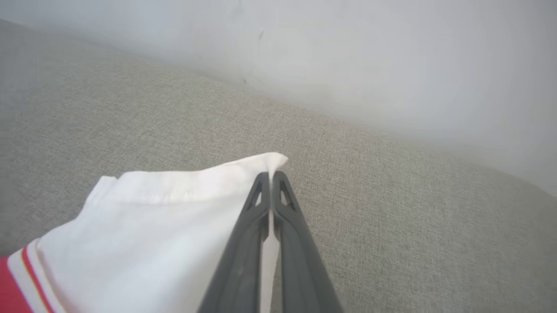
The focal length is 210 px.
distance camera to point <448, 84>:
29.9cm.
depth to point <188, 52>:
39.5cm.
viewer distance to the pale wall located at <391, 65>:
30.6cm.
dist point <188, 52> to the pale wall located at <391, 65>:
35.0cm.
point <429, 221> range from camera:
18.6cm.
